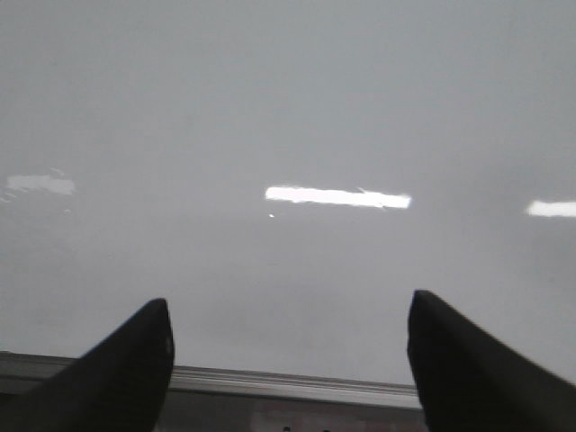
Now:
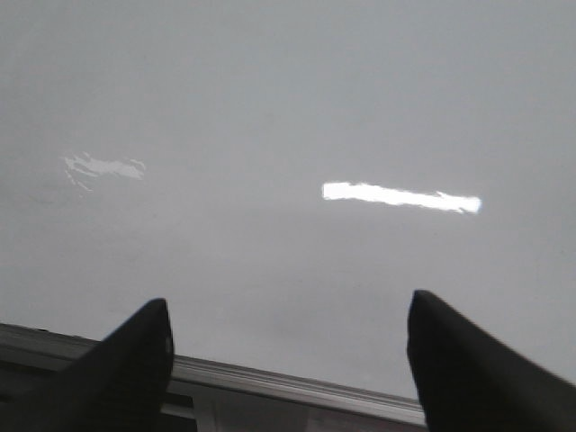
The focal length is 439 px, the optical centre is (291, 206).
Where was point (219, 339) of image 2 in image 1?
hidden
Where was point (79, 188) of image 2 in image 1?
out of view
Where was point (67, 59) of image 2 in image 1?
out of view
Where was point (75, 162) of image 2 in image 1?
out of view
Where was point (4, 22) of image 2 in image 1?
out of view
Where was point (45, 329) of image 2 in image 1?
out of view
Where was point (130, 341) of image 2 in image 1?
on the gripper
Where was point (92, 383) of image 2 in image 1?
on the gripper
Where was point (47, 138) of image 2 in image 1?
out of view
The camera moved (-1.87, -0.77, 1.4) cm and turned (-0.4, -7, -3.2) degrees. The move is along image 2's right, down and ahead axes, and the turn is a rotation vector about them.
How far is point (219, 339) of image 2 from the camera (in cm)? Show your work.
Match in image 1: hidden, so can't triangulate
Estimated depth ≈ 36.2 cm
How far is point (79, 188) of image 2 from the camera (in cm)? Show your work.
Match in image 1: out of view, so can't triangulate
Estimated depth ≈ 38.2 cm
